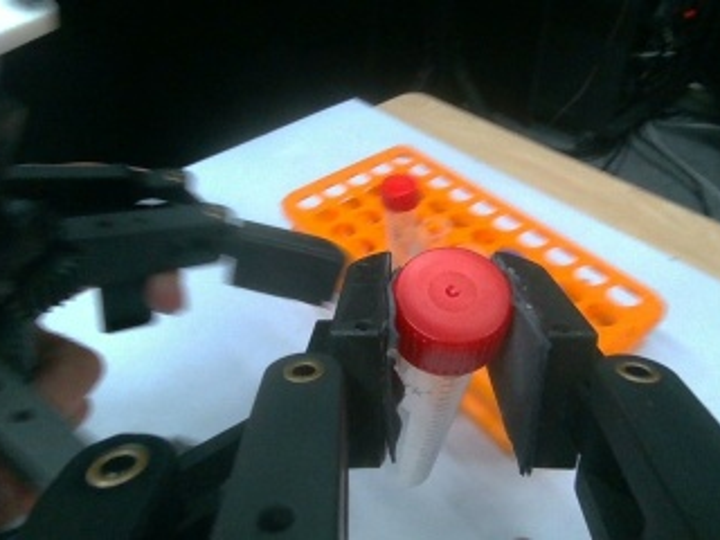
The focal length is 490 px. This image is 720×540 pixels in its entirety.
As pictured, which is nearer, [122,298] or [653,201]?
[122,298]

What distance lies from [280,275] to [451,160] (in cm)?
34.9

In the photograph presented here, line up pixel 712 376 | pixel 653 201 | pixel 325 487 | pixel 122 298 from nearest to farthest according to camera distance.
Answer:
pixel 325 487 < pixel 122 298 < pixel 712 376 < pixel 653 201

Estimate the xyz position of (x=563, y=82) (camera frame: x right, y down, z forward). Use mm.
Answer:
(610, -563, 1419)

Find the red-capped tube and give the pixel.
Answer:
(437, 370)

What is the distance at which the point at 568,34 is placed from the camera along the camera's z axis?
1.315 meters

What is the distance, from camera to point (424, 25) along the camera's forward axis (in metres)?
1.466

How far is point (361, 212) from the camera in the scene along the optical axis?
1.148 ft

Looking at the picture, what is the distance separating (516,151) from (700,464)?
50.6 cm

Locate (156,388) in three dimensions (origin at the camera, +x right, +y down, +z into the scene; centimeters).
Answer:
(-12.7, 7.4, 31.5)

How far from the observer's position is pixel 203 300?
14.47 inches

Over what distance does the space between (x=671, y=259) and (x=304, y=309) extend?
0.276 metres

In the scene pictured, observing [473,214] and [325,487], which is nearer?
[325,487]

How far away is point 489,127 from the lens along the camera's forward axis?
1.838 feet

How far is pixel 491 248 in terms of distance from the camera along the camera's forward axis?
0.310m

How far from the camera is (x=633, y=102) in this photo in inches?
62.03

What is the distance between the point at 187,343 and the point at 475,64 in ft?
4.701

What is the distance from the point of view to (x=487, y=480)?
0.251 meters
